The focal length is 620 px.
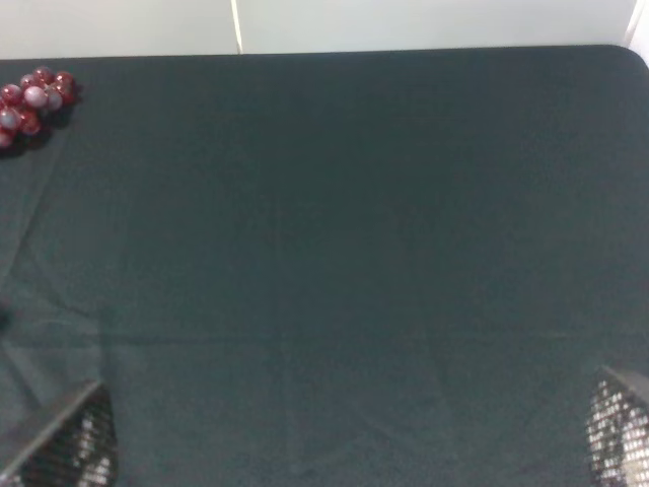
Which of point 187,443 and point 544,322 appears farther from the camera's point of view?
point 544,322

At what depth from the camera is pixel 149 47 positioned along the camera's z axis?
0.665 metres

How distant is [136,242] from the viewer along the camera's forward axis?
483 millimetres

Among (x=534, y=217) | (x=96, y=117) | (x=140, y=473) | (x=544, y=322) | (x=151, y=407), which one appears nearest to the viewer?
(x=140, y=473)

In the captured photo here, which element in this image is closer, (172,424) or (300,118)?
(172,424)

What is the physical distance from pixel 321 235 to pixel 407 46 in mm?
292

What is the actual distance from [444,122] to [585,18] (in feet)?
0.718

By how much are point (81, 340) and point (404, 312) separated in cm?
22.4

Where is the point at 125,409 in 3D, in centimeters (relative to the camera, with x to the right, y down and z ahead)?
(-12.7, 10.4, 39.3)

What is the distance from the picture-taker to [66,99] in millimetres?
595

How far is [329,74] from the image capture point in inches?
25.20

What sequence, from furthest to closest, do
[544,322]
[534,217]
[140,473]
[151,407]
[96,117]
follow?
[96,117]
[534,217]
[544,322]
[151,407]
[140,473]

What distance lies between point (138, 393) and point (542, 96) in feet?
1.534

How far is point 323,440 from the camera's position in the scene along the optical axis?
1.254ft

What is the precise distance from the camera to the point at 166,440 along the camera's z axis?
1.248 feet

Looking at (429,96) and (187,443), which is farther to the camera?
(429,96)

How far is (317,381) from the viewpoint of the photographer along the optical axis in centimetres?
40.7

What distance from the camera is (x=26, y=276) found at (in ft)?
1.506

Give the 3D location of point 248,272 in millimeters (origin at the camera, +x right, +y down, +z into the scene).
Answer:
(-58, 21, 466)

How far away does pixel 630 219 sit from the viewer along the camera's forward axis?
509mm

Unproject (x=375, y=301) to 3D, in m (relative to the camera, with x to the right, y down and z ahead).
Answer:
(0.036, 0.042, 0.450)

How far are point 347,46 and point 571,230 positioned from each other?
0.318 metres

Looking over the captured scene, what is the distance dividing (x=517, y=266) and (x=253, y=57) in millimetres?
361
